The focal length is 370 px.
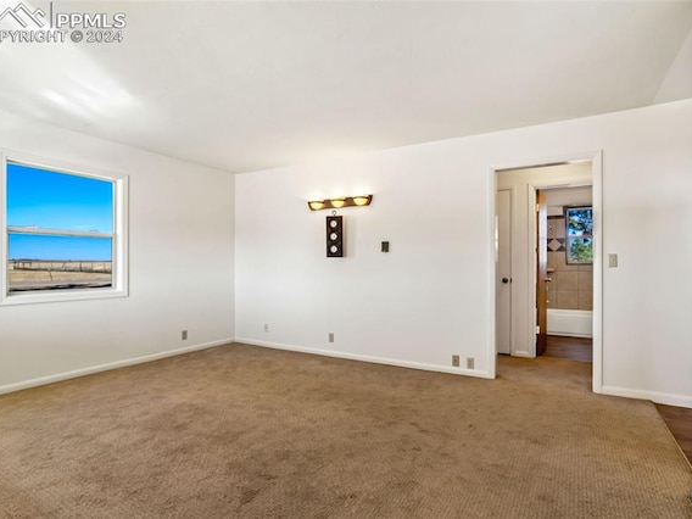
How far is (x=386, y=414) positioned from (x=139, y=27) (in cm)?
307

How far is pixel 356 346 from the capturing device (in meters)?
4.65

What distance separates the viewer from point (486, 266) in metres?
3.80

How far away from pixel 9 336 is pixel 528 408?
4.73m

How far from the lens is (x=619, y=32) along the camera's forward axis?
6.95 ft

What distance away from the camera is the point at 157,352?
15.7 ft

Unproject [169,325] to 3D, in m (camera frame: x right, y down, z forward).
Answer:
(-2.29, 0.87, 4.94)

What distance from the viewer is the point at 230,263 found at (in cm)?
580

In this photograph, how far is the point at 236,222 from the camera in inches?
230

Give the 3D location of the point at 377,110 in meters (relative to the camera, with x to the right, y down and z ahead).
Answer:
(0.28, -1.34, 3.29)

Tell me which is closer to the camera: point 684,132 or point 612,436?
point 612,436

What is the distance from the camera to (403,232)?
4327 mm

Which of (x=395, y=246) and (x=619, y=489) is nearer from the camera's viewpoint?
(x=619, y=489)

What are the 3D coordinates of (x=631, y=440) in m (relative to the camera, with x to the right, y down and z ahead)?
(1.92, 1.22, 2.39)

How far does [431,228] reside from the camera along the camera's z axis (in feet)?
13.6

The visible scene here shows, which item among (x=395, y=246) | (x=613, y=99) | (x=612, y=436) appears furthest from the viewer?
(x=395, y=246)

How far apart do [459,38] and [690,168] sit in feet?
7.95

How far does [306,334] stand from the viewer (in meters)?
5.09

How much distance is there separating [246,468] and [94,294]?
3.13m

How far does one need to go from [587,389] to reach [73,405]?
4.61 meters

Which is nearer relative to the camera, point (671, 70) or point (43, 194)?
point (671, 70)

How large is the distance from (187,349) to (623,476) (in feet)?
15.9

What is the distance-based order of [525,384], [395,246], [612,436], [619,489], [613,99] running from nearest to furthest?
[619,489] → [612,436] → [613,99] → [525,384] → [395,246]
